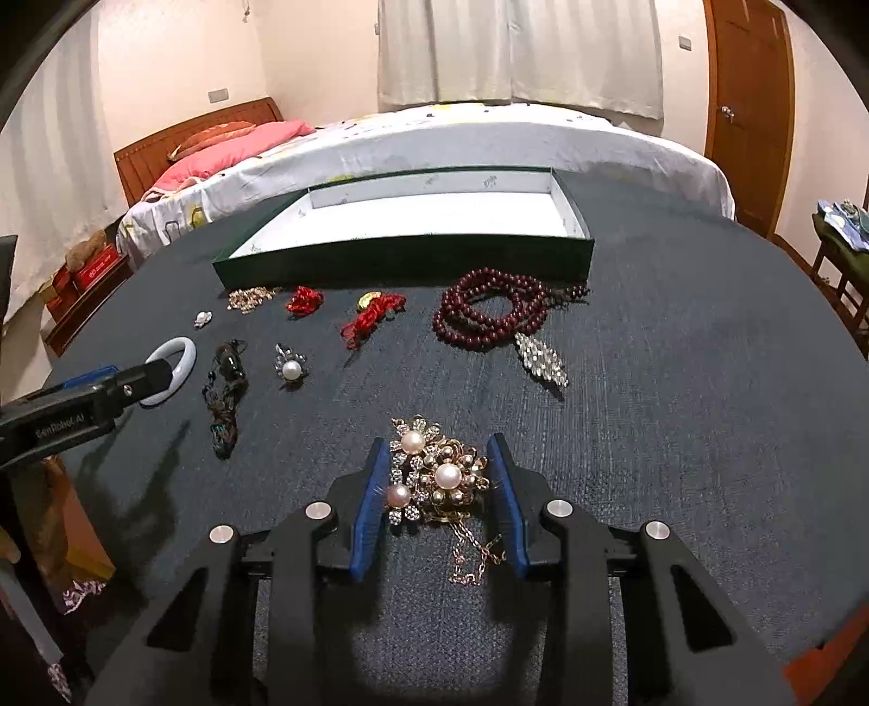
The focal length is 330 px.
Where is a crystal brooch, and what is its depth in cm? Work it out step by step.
Pixel: (543, 359)
Edges: (531, 376), (549, 346)
Size in pixels = sqrt((549 - 531)^2 + (376 - 346)^2) = 35 px
Physical size ≈ 1.7 cm
Depth = focal length * physical size / size in pixels = 330 * 1.7 / 35 = 16.0 cm
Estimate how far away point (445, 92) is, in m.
1.431
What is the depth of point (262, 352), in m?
0.204
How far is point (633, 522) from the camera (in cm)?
10.6
